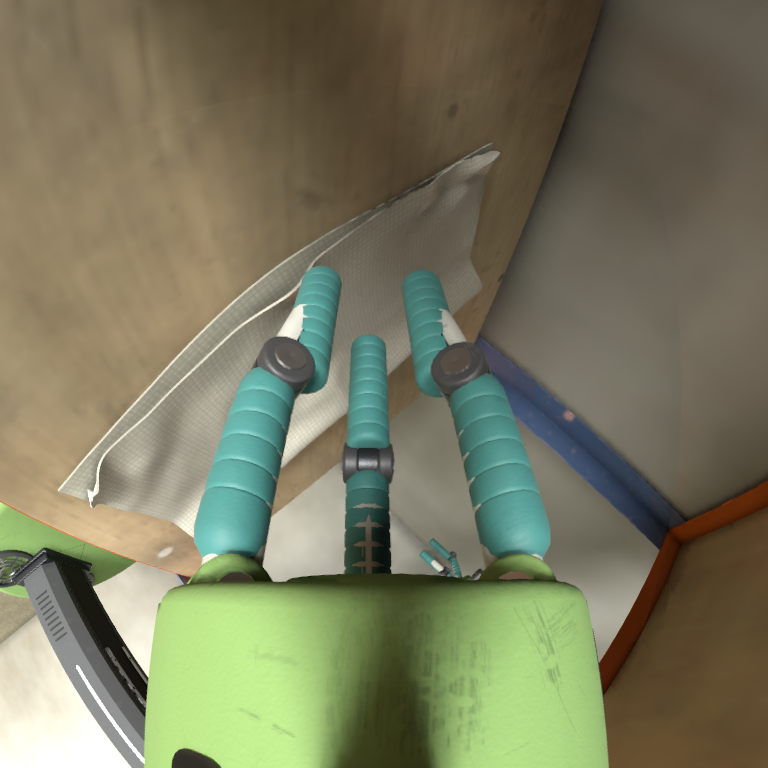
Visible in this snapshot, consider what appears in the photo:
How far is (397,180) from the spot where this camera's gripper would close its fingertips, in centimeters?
9.1

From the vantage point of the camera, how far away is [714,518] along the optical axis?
318 millimetres

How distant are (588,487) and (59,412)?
1.907 ft

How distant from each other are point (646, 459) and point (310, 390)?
44.8 centimetres

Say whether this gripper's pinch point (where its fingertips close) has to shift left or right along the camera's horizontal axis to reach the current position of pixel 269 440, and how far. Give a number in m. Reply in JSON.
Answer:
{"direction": "left", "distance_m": 0.018}

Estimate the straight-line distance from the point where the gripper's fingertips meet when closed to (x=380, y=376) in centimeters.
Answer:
1.8

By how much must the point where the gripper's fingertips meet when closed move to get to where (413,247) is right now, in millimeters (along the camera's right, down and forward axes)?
(22, -62, 90)

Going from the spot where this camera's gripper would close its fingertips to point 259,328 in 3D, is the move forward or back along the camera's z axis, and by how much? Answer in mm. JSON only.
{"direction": "forward", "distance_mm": 38}

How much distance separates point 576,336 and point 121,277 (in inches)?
15.95

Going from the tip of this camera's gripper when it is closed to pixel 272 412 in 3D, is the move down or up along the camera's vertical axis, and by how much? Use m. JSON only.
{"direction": "down", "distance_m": 0.026}

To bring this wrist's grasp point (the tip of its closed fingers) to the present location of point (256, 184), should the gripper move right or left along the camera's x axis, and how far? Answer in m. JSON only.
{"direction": "left", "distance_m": 0.041}

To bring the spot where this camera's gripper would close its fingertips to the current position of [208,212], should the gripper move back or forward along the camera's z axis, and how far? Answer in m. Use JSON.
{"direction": "back", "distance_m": 0.018}

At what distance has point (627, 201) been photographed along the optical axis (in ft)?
0.828

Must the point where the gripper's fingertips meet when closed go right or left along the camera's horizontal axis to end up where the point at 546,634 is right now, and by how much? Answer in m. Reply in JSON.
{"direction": "right", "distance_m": 0.024}

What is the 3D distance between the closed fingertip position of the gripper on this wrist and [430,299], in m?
0.025

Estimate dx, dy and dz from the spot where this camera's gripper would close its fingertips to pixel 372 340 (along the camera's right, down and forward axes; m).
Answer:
(0.000, 0.003, 0.015)

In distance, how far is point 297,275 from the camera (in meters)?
0.165

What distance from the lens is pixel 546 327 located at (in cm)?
40.1

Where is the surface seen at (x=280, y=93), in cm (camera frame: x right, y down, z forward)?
(-3.4, -9.5, 9.5)

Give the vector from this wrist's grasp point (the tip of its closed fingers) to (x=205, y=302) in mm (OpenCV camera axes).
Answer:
(-66, -12, 8)
